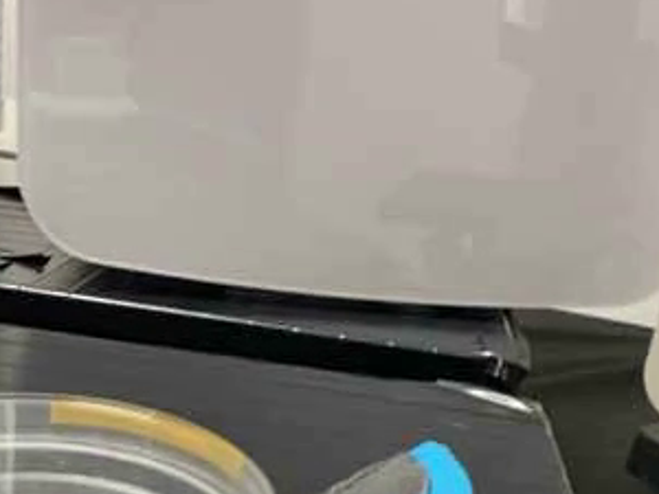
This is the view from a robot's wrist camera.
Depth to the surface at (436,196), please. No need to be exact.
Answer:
0.39 m.
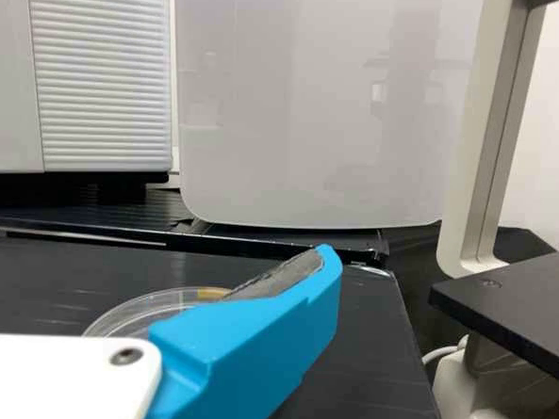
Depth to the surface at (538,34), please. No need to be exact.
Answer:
0.29 m.
